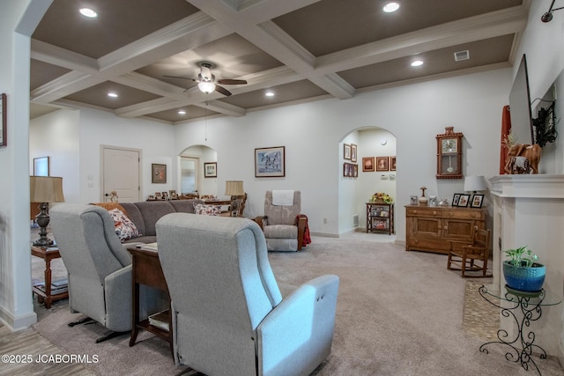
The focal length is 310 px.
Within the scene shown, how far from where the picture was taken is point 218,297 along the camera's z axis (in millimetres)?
1398

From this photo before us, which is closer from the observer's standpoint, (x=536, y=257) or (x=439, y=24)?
(x=536, y=257)

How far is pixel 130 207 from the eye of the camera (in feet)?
14.0

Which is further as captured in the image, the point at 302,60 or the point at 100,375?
the point at 302,60

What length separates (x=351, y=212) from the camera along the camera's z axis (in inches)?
270

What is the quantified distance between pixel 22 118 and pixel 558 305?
3991 mm

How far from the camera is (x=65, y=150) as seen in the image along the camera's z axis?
7066 millimetres

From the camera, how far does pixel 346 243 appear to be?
562cm

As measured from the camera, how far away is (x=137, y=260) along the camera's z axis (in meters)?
1.99

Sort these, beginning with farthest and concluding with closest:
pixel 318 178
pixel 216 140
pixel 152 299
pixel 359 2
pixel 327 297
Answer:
pixel 216 140 > pixel 318 178 > pixel 359 2 > pixel 152 299 > pixel 327 297

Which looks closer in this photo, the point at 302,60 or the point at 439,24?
the point at 439,24

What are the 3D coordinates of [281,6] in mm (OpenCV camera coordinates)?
(-4, -1707, 2902)

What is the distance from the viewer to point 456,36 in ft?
11.5

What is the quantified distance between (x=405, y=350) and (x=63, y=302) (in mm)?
2983

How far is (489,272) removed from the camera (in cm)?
379

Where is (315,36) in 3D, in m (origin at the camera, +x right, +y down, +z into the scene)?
(0.40, -1.86, 3.78)

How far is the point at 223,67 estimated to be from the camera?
478 cm

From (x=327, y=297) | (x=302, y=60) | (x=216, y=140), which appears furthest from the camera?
(x=216, y=140)

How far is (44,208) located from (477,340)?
385 cm

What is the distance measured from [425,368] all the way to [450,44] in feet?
11.7

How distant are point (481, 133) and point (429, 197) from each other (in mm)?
1234

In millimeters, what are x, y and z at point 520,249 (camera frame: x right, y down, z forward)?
(1450, 375, 1877)

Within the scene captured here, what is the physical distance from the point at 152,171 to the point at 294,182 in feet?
12.9
